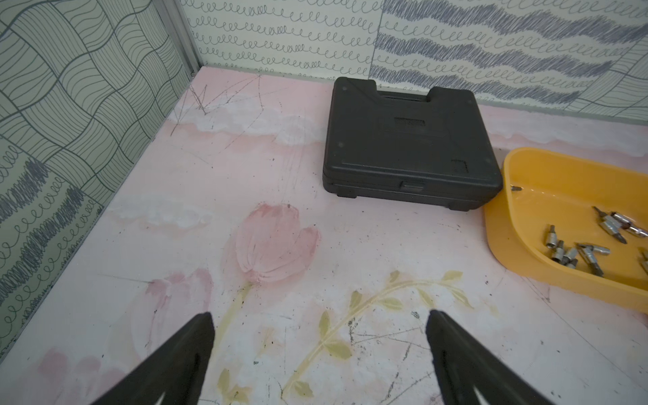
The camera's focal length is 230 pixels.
fingertips → the shallow yellow plastic storage box seen at (563, 183) (inches): 17
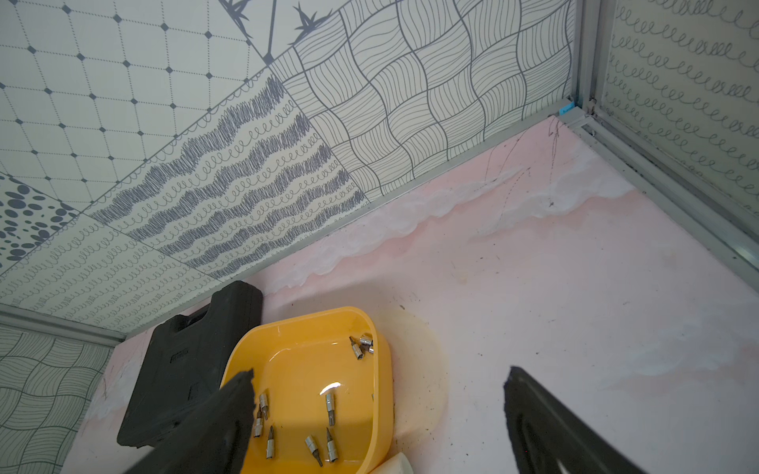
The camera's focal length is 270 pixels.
fingertips → the shallow yellow plastic storage box seen at (299, 352) (inches): 14
